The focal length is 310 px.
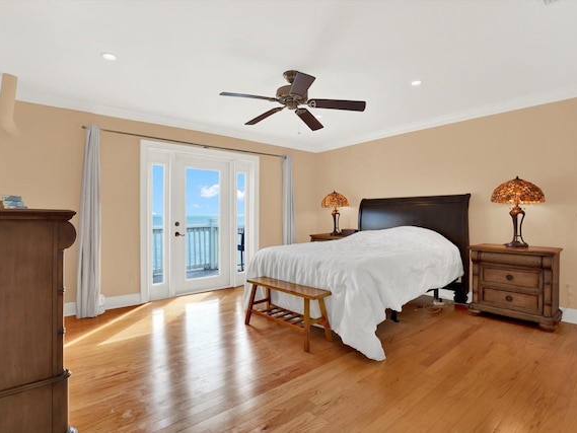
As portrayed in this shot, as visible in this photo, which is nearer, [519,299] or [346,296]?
[346,296]

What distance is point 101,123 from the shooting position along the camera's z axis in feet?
12.7

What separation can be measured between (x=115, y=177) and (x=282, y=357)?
10.2ft

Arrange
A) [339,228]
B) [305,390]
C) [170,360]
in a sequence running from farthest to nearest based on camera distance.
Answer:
1. [339,228]
2. [170,360]
3. [305,390]

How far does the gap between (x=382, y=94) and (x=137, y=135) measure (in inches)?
125

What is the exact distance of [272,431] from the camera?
168 cm

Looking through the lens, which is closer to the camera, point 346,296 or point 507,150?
point 346,296

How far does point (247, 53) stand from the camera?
8.43ft

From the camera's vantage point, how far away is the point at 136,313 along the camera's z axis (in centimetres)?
371

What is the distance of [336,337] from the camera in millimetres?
2980

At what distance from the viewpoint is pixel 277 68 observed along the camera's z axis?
9.24 feet

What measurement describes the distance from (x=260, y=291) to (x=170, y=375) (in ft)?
5.78

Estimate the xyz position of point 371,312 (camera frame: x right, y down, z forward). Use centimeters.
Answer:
(70, 81, 257)

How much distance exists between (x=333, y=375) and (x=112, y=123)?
389 cm

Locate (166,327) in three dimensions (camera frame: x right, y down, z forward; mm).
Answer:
(-1295, 1177, 3260)

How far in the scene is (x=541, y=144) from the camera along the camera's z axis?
351 cm

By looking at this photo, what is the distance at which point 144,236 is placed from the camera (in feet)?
13.7

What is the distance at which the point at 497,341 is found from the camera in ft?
9.32

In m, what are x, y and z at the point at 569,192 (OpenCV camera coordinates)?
(3.07, -0.26, 3.33)

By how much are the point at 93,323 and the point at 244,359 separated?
198 cm

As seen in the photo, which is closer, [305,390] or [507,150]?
[305,390]

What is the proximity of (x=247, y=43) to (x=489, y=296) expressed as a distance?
3614mm

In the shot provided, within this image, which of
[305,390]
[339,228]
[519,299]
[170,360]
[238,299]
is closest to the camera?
[305,390]
